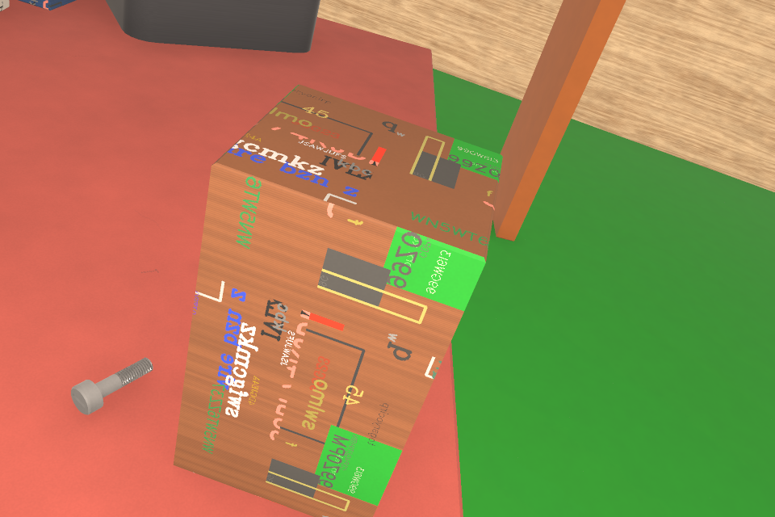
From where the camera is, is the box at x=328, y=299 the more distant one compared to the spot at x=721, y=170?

no

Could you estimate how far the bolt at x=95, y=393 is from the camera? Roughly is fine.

229 mm

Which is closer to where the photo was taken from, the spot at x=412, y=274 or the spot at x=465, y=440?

the spot at x=412, y=274

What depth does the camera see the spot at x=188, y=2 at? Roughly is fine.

507 mm

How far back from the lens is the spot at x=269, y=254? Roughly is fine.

169 mm

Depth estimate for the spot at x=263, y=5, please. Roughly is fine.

537 mm

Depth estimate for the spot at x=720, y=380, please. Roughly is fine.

1816 mm

